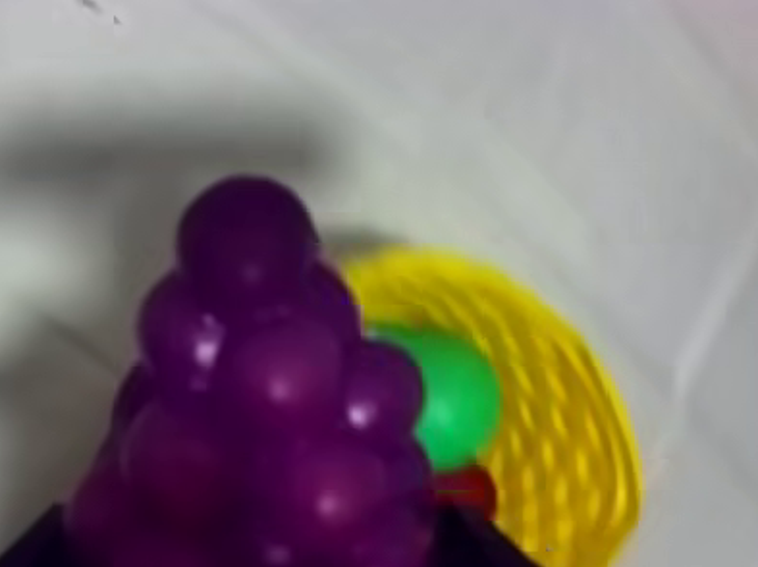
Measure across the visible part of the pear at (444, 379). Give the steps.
Actual size ≈ 6.0 cm
Opposite edges: (422, 329), (478, 456)
Size in pixels = √((478 - 422)² + (456 - 329)²) = 139 px
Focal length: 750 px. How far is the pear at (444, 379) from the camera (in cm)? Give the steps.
Distance from the camera = focal length · actual size / size in pixels = 750 · 6.0 / 139 = 32.4 cm
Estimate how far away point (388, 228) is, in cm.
35.2
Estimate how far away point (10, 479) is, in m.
0.32
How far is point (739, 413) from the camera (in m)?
0.42
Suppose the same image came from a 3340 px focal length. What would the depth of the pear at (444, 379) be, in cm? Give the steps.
Distance from the camera = focal length · actual size / size in pixels = 3340 · 6.0 / 139 = 144.2 cm
